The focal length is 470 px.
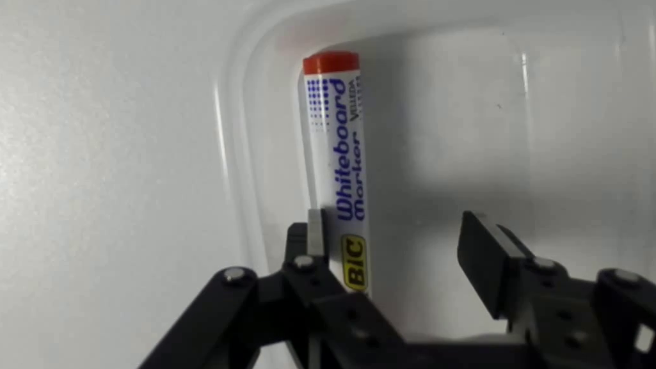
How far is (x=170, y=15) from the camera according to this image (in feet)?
0.566

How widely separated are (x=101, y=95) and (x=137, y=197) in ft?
0.139

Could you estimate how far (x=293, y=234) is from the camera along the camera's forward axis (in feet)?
0.491

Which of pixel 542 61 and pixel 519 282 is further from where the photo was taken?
pixel 542 61

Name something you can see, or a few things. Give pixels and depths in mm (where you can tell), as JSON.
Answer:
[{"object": "clear bowl", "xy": [462, 114]}, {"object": "red-capped marker", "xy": [341, 164], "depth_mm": 165}]

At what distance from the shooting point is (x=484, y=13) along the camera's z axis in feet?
0.563

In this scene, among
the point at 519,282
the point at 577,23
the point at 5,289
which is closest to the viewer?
the point at 519,282

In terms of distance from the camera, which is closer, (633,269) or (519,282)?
(519,282)

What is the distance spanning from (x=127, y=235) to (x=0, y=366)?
90 mm

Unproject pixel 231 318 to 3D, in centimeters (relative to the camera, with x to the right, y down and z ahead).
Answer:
(-2.1, 2.9, 10.2)

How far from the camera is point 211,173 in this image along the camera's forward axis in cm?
18.6

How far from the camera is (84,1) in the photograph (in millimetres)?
172

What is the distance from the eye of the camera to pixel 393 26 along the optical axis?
0.173 meters

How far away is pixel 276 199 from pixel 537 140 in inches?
4.08

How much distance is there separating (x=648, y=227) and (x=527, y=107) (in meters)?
0.070

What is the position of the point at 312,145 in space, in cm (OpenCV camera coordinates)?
(-0.6, -1.4, 16.8)

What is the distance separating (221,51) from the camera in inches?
6.90

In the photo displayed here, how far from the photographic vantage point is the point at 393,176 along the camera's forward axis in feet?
0.609
